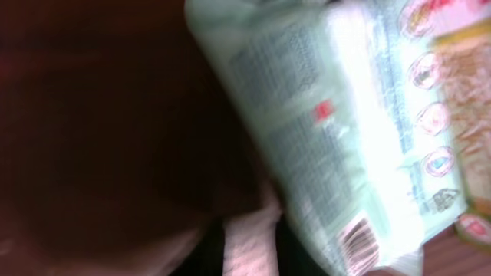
If you read the image row by row starting at the bottom edge, which of the barcode @ (358,241) or the green packet @ (302,56) comes up first?
The barcode
Is the barcode @ (358,241) neither left of the centre nor in the exact middle of the photo?
Yes
